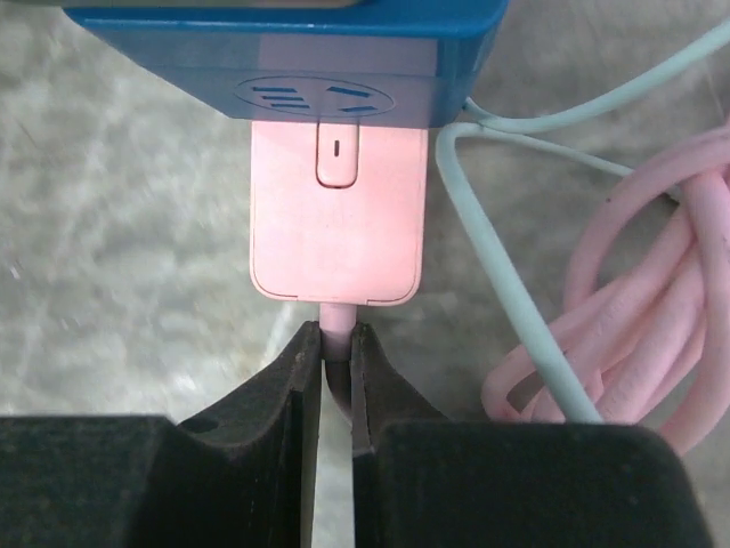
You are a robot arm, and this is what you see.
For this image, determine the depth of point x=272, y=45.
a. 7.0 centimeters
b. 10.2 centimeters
a.
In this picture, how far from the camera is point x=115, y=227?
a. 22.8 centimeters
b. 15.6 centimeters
b.
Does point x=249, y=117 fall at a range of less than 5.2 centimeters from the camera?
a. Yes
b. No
b.
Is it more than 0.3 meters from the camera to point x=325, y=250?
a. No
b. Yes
a.
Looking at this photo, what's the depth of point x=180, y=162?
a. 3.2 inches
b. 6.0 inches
b.
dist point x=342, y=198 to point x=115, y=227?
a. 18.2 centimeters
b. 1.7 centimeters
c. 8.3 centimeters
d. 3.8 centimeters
c.
